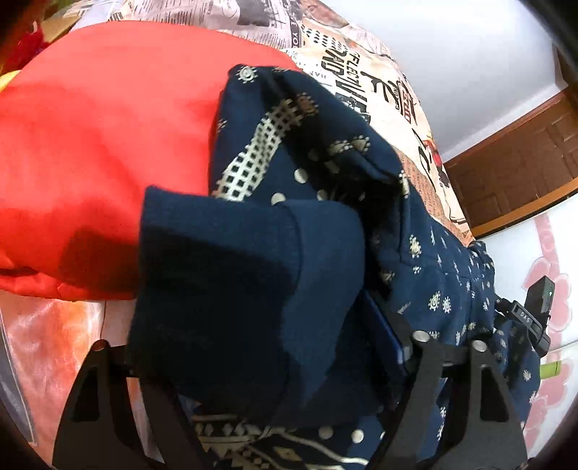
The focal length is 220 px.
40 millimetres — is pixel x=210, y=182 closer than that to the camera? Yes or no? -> no
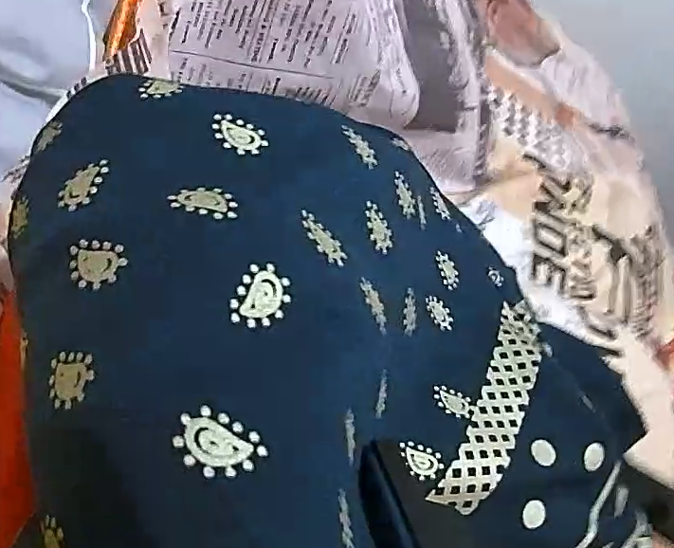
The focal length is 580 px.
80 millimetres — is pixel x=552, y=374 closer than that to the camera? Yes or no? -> no
